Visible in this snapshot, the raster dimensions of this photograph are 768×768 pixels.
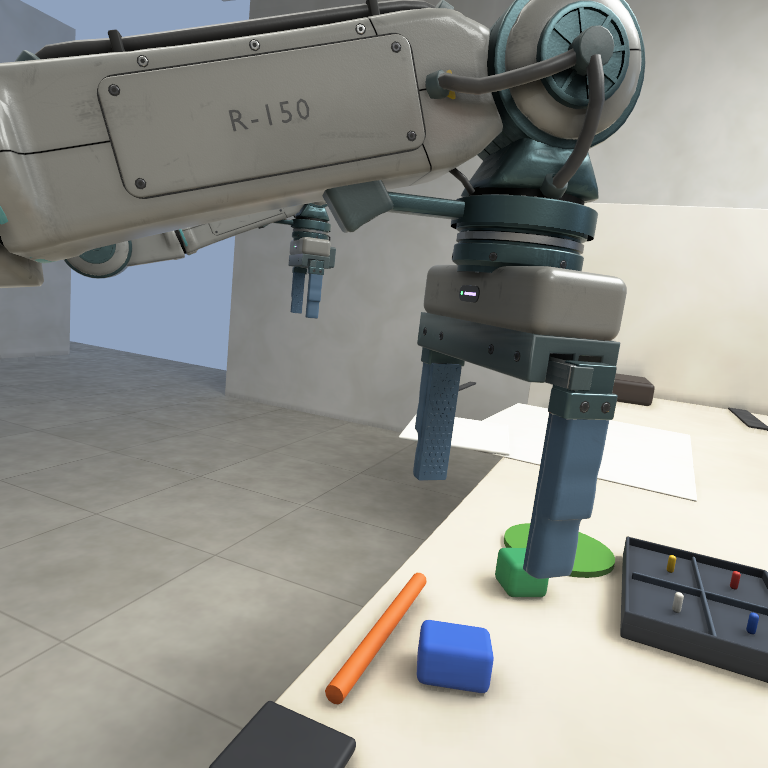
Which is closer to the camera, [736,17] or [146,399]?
[736,17]

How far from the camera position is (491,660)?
0.337 m

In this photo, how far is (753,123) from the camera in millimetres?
3104

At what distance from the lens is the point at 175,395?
4.562m

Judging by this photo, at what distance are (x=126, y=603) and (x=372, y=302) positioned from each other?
2838mm

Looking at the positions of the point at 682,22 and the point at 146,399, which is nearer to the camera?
the point at 682,22

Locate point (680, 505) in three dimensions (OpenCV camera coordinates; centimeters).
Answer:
(39.2, 16.1, 74.3)

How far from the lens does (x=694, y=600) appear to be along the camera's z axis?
1.507 feet

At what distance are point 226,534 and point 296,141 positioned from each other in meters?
2.170

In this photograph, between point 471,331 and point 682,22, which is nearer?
point 471,331

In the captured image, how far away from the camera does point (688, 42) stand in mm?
3186

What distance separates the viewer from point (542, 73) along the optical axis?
22.4cm

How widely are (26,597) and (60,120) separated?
73.56 inches

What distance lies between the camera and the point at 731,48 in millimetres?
3109

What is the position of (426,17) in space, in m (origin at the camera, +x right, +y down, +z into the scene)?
(0.017, -0.150, 0.229)

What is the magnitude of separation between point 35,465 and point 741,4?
440.9 cm

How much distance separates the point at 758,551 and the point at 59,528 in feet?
7.323

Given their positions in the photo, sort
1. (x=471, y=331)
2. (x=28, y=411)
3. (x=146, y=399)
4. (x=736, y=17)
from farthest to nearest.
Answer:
1. (x=146, y=399)
2. (x=28, y=411)
3. (x=736, y=17)
4. (x=471, y=331)

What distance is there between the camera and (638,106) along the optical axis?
10.886ft

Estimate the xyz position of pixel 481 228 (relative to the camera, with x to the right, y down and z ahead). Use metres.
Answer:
(0.045, -0.072, 0.261)

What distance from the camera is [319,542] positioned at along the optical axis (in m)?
2.221

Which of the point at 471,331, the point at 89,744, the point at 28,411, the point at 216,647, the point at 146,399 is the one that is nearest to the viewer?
the point at 471,331

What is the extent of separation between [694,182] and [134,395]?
162.23 inches
